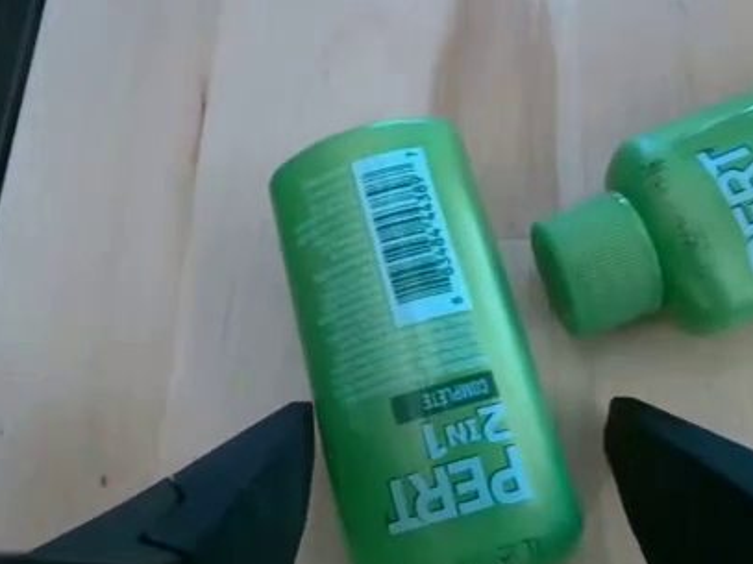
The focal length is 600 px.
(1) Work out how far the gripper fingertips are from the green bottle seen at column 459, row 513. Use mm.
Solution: 26mm
